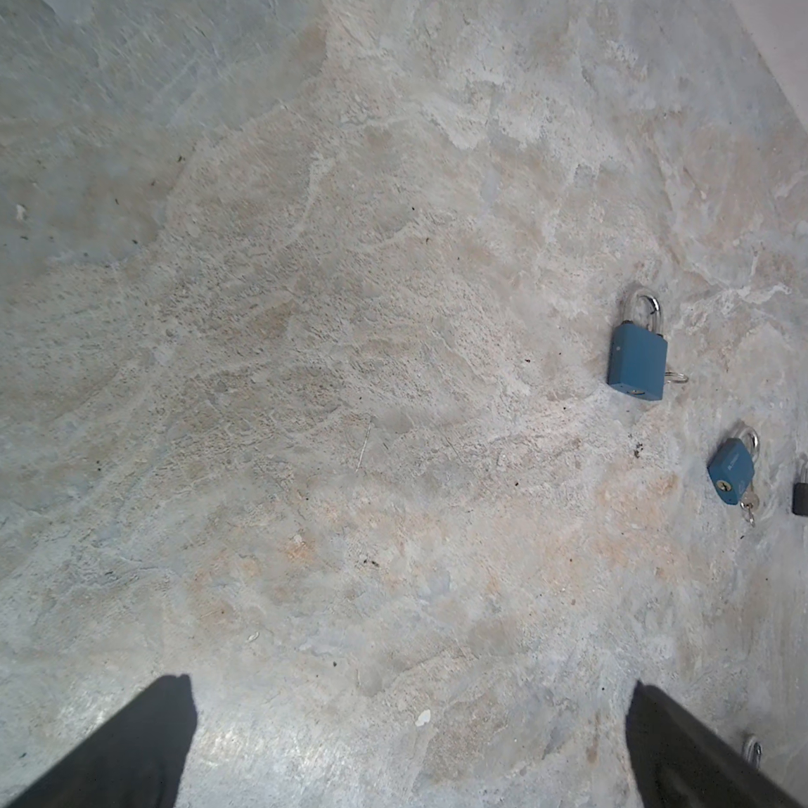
Is the large blue padlock @ 638,354 right of the gripper or left of it?
right
